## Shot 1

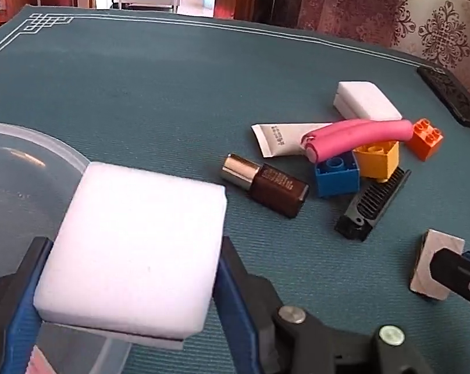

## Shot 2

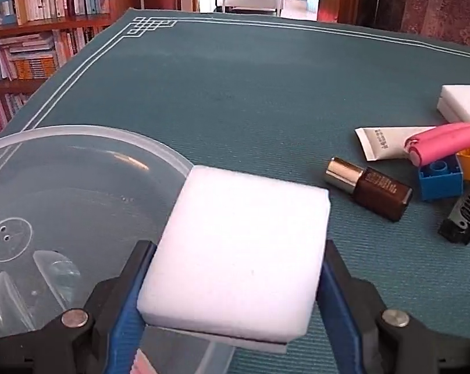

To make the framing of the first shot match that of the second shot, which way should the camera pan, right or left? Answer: Left
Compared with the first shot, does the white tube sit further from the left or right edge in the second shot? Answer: Left
